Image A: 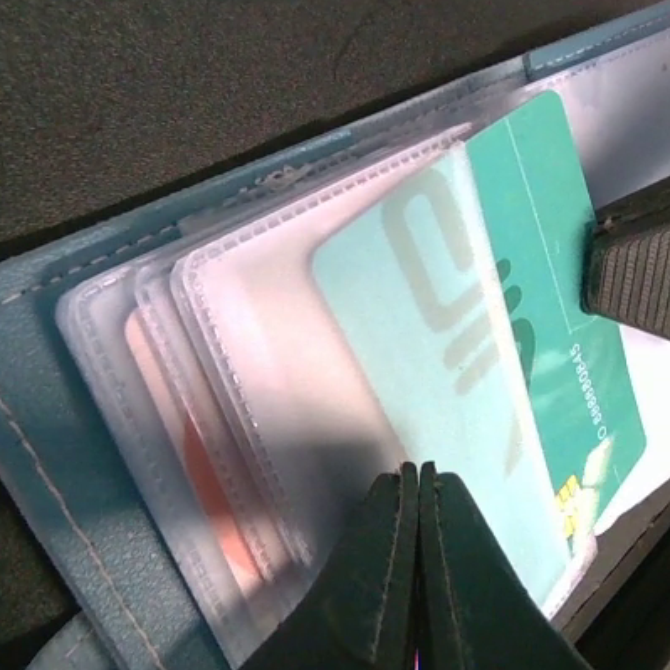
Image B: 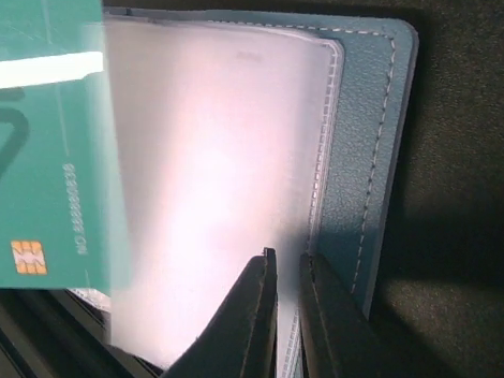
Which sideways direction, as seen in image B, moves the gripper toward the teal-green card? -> left
